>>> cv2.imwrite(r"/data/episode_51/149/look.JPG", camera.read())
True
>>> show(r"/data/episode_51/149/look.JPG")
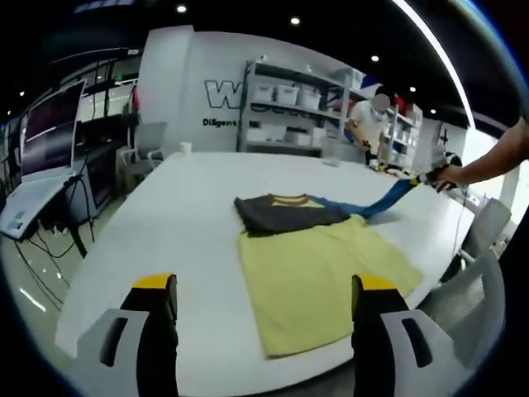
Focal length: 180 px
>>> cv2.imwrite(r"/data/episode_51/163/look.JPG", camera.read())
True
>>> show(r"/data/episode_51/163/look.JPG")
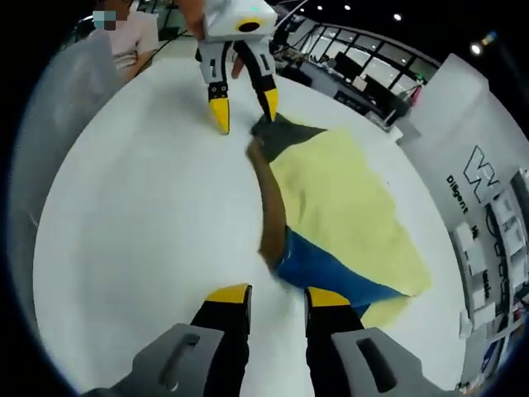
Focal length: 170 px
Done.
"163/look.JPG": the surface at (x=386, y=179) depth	36.0 centimeters
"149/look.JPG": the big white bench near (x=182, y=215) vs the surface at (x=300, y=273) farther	the big white bench near (x=182, y=215)
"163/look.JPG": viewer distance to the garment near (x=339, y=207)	20.1 centimeters
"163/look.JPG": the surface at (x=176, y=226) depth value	12.3 centimeters
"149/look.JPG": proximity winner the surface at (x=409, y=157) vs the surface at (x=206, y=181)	the surface at (x=206, y=181)
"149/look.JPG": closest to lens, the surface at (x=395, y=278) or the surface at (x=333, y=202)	the surface at (x=395, y=278)
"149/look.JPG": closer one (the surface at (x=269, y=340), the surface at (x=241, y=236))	the surface at (x=269, y=340)
